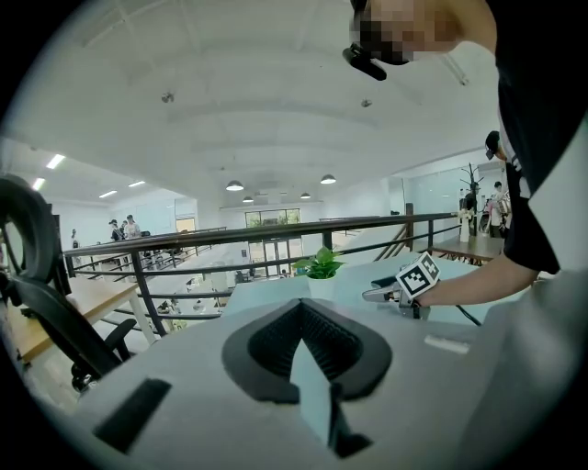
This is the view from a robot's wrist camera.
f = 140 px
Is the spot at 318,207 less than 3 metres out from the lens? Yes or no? No.
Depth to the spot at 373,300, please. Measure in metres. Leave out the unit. 0.33
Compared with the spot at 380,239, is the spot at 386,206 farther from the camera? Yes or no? Yes.
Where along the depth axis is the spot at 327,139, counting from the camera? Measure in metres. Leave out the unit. 3.93
